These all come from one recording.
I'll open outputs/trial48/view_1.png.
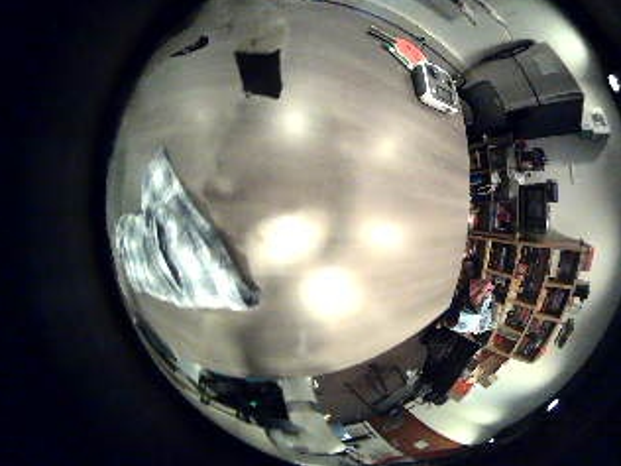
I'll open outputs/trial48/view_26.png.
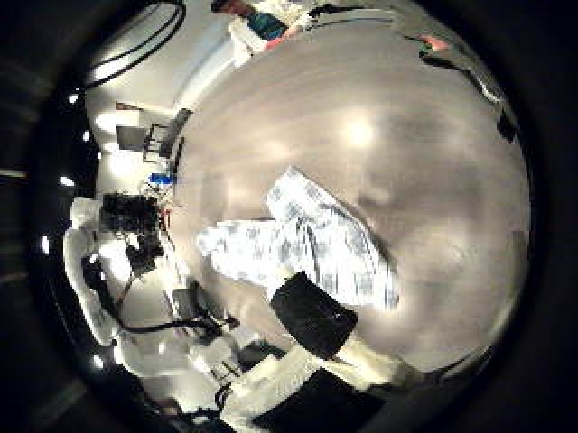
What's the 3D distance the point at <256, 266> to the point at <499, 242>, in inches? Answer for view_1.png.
Approx. 87.3 inches.
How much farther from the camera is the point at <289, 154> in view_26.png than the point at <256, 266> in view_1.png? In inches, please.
1.7 inches.
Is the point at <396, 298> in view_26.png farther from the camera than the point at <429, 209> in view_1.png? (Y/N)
N.
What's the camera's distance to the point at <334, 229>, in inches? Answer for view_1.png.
Approx. 10.1 inches.
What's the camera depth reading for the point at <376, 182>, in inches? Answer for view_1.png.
Approx. 9.7 inches.
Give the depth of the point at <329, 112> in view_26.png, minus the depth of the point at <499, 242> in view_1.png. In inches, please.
-20.1 inches.
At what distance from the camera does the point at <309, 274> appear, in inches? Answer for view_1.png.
Approx. 10.5 inches.
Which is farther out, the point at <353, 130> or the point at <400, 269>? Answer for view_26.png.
The point at <353, 130>.
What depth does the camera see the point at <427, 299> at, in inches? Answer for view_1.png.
Approx. 12.7 inches.
